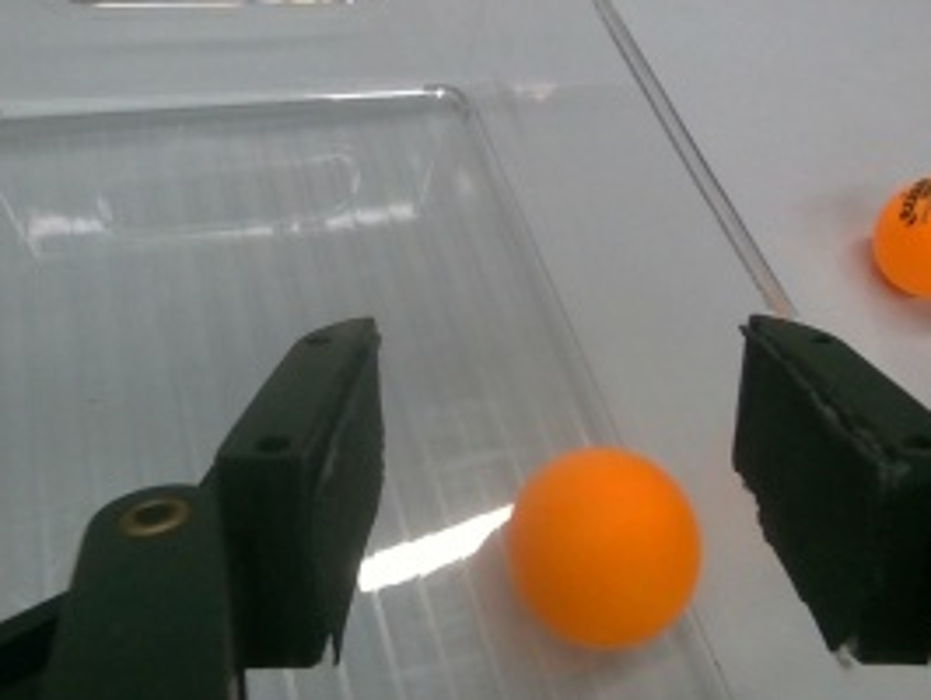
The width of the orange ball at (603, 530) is 4.0 centimeters.
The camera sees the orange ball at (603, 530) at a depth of 15.4 centimeters.
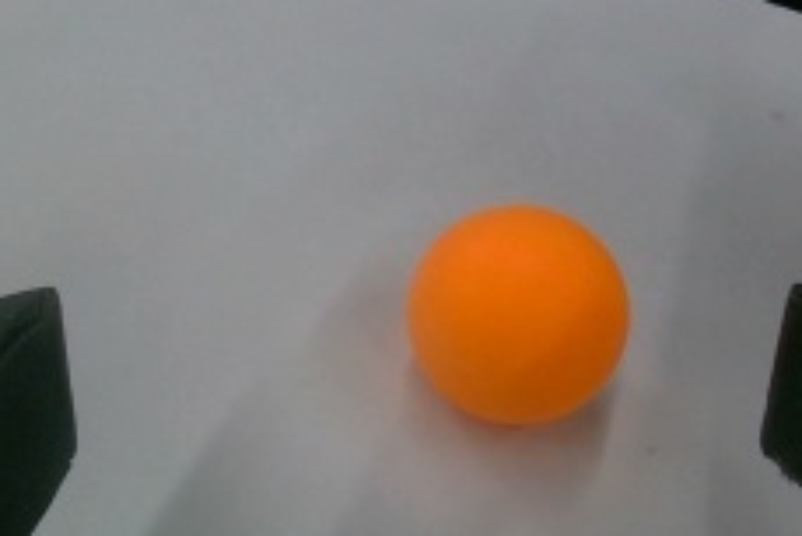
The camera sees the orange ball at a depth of 12.4 centimeters.
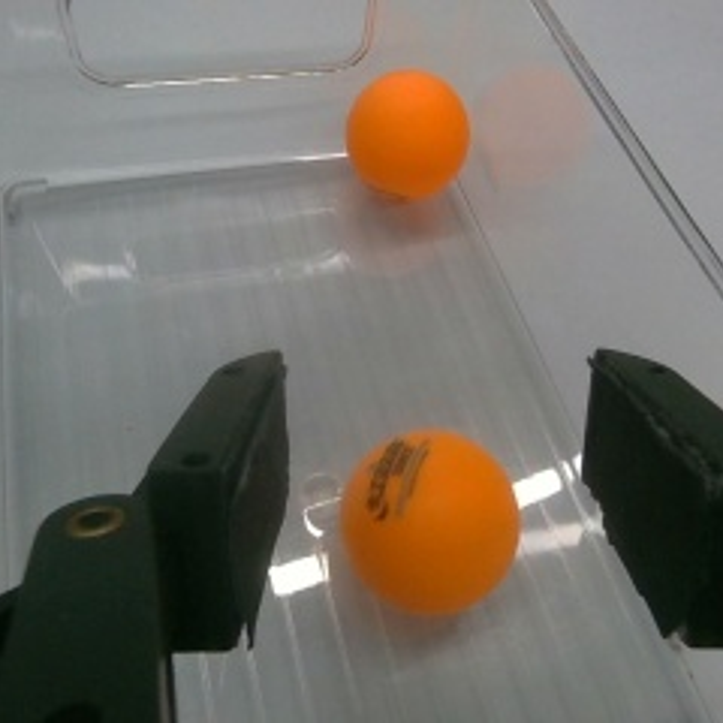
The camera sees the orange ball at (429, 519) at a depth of 13.7 centimeters.
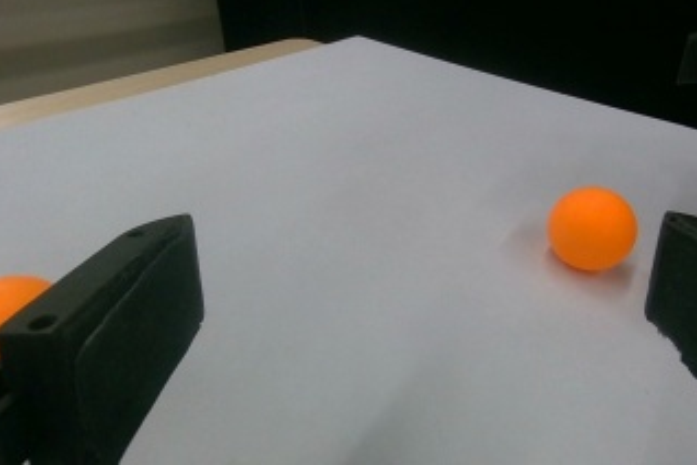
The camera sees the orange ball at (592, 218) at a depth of 21.5 centimeters.
